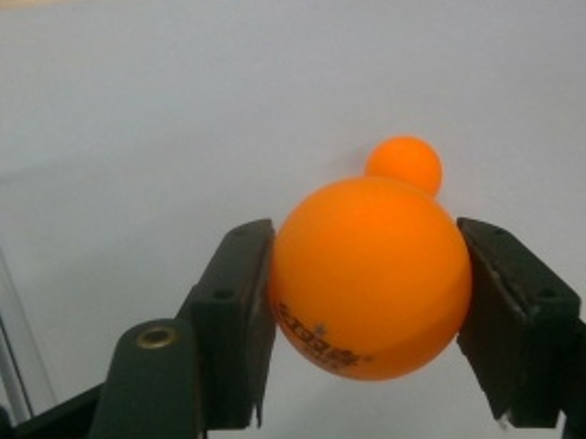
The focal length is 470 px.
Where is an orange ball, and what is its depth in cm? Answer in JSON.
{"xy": [371, 263], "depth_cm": 6.7}
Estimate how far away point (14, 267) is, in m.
0.190
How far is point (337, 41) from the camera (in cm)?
32.6
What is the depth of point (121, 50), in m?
0.271
